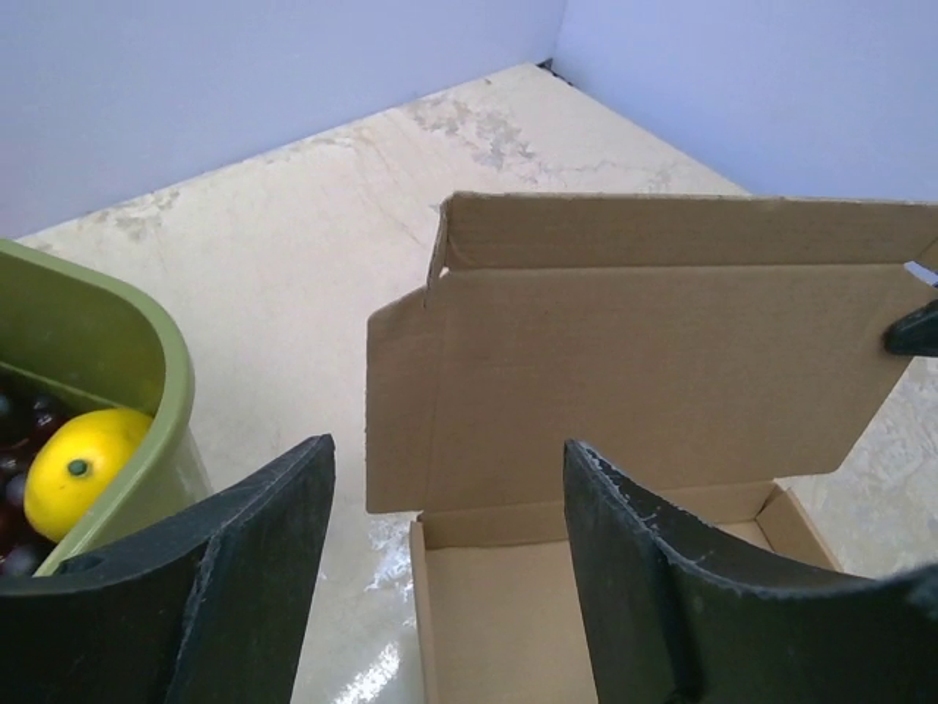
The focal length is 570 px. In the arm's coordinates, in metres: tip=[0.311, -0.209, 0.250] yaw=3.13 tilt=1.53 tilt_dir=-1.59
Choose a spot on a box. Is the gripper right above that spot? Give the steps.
Box: at (692, 336)
Spot straight below the gripper: (416, 658)
Offset right in the picture ≈ 0.097 m
Offset up in the picture ≈ 0.073 m
Picture right, in the arm's axes = (cos(yaw), sin(yaw)) = (cos(3.13), sin(3.13)) = (-1.000, 0.012)
Picture up, in the arm's axes = (-sin(yaw), cos(yaw)) = (-0.012, -1.000)
Move = offset right · picture right + offset up · picture up = 0.097 · (-1.000, 0.012) + 0.073 · (-0.012, -1.000) = (-0.098, -0.072) m
Target = tip + move = (0.311, -0.209) + (-0.098, -0.072) = (0.213, -0.281) m
Distance to move = √((-0.098)² + (-0.072)²) = 0.122 m
Lined up (within 0.02 m)? 0.122 ≥ 0.02, so no
